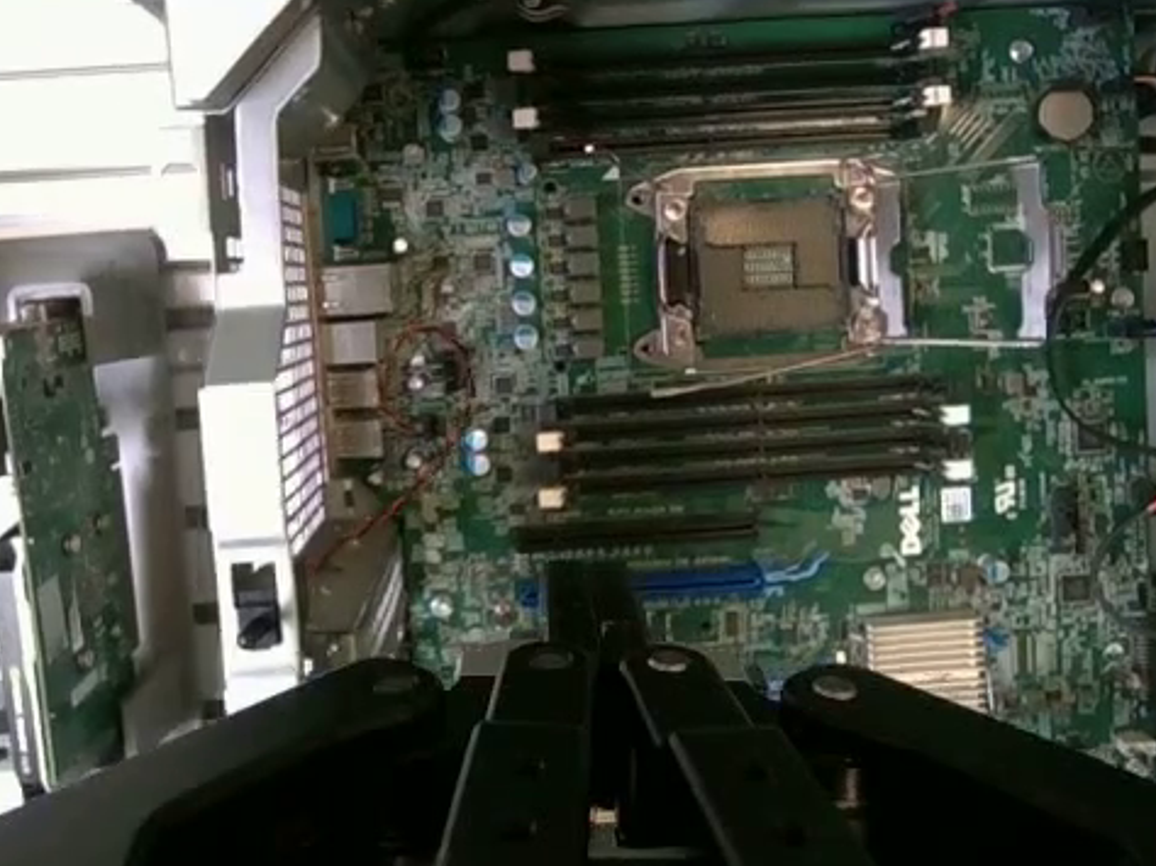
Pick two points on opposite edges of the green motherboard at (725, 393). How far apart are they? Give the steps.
Physical size ~ 25.6 cm
Opposite edges: (371, 401), (1046, 387)
Size in the image = sqrt((1046 - 371)**2 + (401 - 387)**2) = 675 px
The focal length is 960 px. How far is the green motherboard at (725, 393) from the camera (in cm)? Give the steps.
Distance from the camera = focal length * physical size / size in the image = 960 * 25.6 / 675 = 36.4 cm
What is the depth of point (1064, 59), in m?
0.36
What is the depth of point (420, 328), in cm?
35.8
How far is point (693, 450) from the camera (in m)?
0.36
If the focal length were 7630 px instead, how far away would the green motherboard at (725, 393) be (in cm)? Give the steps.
Distance from the camera = focal length * physical size / size in the image = 7630 * 25.6 / 675 = 289.4 cm
